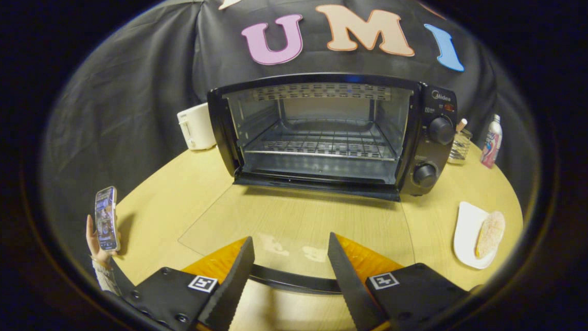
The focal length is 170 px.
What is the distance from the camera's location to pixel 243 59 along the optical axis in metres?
0.630

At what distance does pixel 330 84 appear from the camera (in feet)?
0.575

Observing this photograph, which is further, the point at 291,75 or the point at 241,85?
the point at 241,85

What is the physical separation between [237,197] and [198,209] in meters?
0.079

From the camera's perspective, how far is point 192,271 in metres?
0.069

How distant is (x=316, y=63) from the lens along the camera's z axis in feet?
1.833

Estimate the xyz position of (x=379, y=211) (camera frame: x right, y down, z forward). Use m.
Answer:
(0.126, 0.076, 0.217)

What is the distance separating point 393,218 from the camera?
20.0 cm

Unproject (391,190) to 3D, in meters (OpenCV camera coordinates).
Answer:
(0.142, 0.040, 0.214)

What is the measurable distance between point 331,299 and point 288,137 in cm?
36.3

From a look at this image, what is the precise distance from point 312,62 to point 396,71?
1.110 feet

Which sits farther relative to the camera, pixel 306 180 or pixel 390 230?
pixel 306 180

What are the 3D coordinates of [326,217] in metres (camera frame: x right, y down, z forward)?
(0.045, 0.082, 0.220)

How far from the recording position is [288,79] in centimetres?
18.2

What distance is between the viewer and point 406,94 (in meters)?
0.151

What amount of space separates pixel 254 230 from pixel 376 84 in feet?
0.854

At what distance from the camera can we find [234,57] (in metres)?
0.632

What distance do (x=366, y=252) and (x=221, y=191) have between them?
27.9 cm

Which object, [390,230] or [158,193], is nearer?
[390,230]

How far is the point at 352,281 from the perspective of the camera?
69 mm

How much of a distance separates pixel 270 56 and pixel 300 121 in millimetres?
463

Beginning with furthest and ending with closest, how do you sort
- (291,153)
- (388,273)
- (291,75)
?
(291,153) → (291,75) → (388,273)

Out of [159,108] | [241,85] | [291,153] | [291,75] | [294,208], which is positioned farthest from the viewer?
[159,108]
